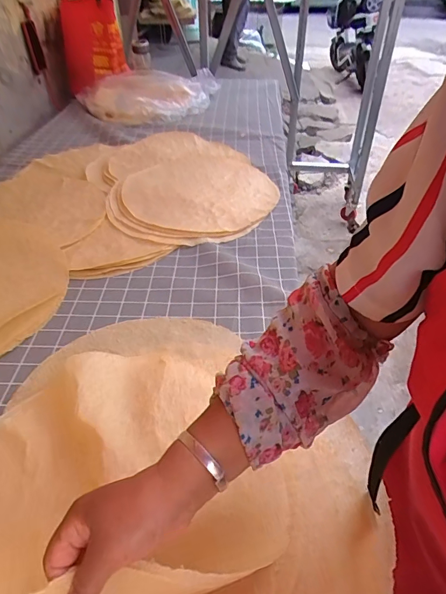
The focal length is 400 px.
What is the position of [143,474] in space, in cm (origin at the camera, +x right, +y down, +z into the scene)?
(-6.4, 14.2, 32.4)

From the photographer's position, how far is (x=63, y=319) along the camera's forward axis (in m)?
0.657

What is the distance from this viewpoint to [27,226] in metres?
0.820

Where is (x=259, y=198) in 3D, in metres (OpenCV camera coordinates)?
(0.087, -0.235, 0.968)

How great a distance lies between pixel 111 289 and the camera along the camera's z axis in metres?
0.714

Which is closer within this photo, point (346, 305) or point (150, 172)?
point (346, 305)

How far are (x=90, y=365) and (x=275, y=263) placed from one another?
39.6cm

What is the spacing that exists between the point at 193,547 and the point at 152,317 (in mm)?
354

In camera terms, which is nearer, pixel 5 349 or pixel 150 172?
pixel 5 349

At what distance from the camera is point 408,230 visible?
25.6cm

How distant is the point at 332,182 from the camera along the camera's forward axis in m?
2.701

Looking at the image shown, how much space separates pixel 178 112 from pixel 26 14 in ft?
2.499

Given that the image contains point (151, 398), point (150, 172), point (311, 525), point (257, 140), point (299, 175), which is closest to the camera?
point (311, 525)

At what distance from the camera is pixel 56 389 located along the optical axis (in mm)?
520

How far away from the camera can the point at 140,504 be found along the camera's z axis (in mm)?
296

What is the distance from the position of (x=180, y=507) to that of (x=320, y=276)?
22.2cm

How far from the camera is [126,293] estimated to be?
0.705 m

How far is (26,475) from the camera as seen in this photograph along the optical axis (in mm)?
447

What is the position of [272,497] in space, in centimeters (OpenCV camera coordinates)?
(5.3, 21.4, 43.0)

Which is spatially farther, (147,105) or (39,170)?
(147,105)

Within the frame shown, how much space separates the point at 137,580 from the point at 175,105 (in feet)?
4.676

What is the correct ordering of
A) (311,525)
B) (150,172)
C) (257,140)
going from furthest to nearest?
(257,140) > (150,172) > (311,525)

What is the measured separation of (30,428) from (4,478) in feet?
0.194
